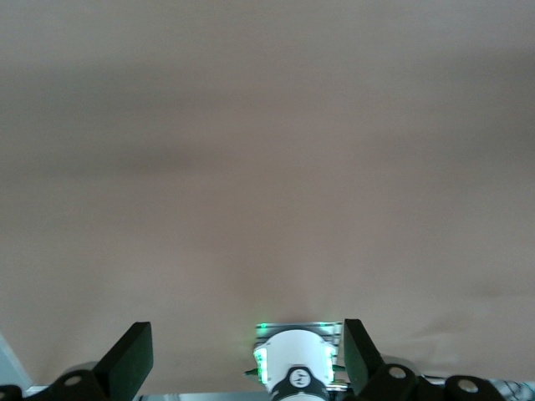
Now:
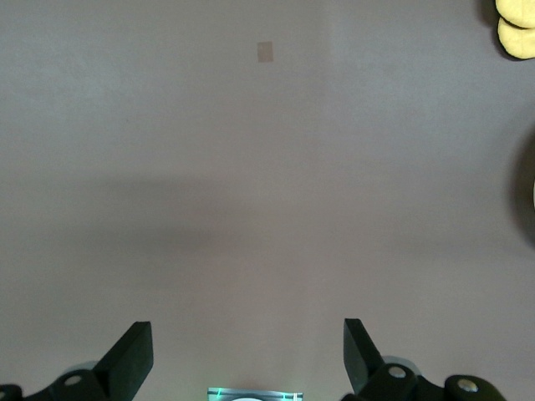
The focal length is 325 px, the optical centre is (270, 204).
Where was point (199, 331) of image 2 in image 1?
[247, 281]
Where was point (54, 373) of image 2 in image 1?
[114, 325]
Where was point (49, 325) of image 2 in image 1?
[102, 288]
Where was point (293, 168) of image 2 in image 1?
[341, 121]
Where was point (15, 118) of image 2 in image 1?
[19, 86]
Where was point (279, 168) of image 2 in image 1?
[326, 122]
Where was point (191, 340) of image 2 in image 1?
[239, 289]
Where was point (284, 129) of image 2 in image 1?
[332, 79]
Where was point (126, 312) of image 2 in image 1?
[175, 272]
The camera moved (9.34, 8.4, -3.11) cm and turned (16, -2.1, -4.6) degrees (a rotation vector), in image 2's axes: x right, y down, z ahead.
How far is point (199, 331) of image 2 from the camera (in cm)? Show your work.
In image 1: (247, 281)
Lens distortion: small
Without the rotation = (247, 281) rotated by (-16, 2.1, 4.6) degrees = (246, 384)
Disparity in y = 384 - 331 = 53 px
Pixels from centre = 384 - 204 = 180 px
Depth = (focal length * move down - pixels from centre * move ahead) / disparity = (325 * 8.4 - 180 * (-3.11)) / 53 = (2730 - (-559.8)) / 53 = 3289.8 / 53 = 62.1 cm
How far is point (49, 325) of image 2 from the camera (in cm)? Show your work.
In image 1: (102, 288)
Lens distortion: small
Without the rotation = (102, 288) rotated by (-16, 2.1, 4.6) degrees = (88, 377)
Disparity in y = 377 - 325 = 52 px
Pixels from centre = 377 - 204 = 173 px
Depth = (focal length * move down - pixels from centre * move ahead) / disparity = (325 * 8.4 - 173 * (-3.11)) / 52 = (2730 - (-538.03)) / 52 = 3268.03 / 52 = 62.8 cm
